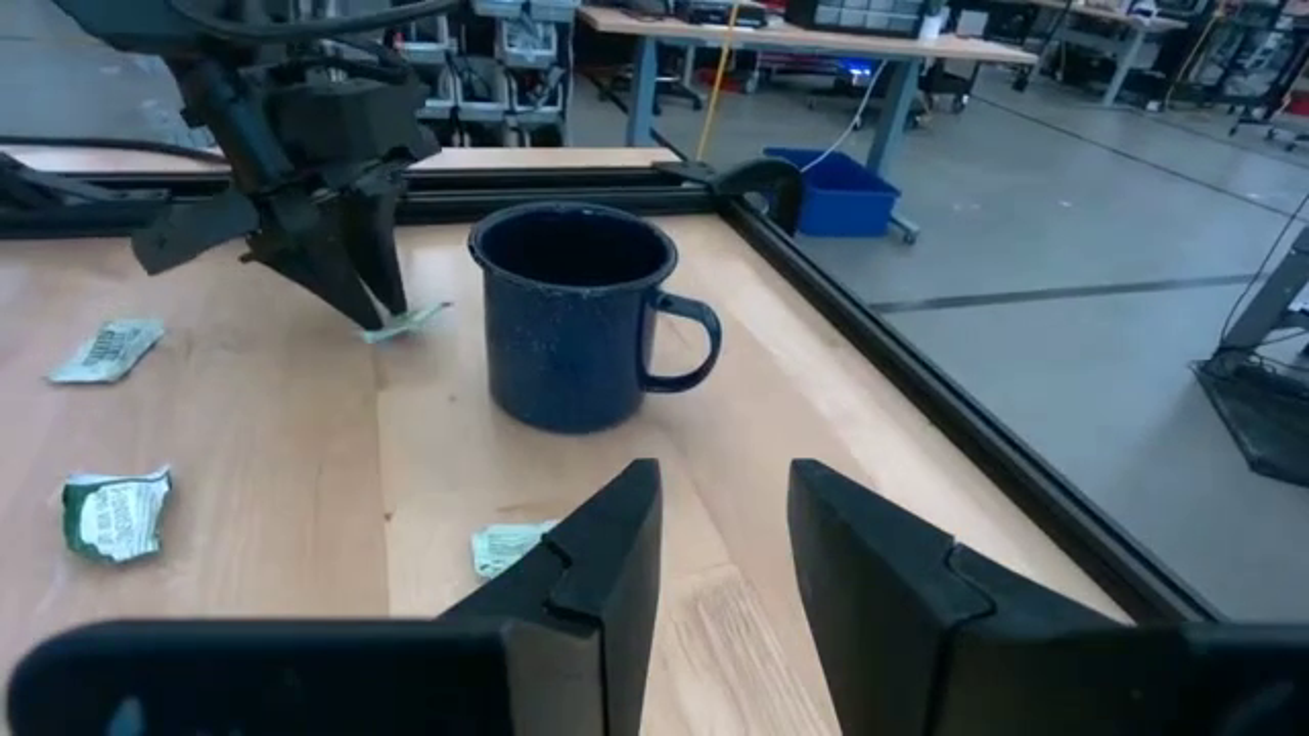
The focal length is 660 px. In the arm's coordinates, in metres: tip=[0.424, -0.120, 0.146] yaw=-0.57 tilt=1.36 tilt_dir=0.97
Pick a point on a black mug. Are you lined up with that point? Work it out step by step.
Black mug: pixel (577, 317)
Spot straight below the gripper: below the image
Gap right in the image ≈ -0.038 m
Gap up in the image ≈ 0.183 m
Image right, in the arm's axes = (cos(yaw), sin(yaw)) = (cos(-0.57), sin(-0.57)) = (0.842, -0.540)
Image up, in the arm's axes = (-sin(yaw), cos(yaw)) = (0.540, 0.842)
Move = gap right * image right + gap up * image up = -0.038 * (0.842, -0.540) + 0.183 * (0.540, 0.842) = (0.067, 0.175) m
Target = tip + move = (0.424, -0.120) + (0.067, 0.175) = (0.491, 0.055) m
Distance to move = sqrt(0.067^2 + 0.175^2) = 0.187 m
Lined up (within 0.02 m)? 0.187 >= 0.02, so no
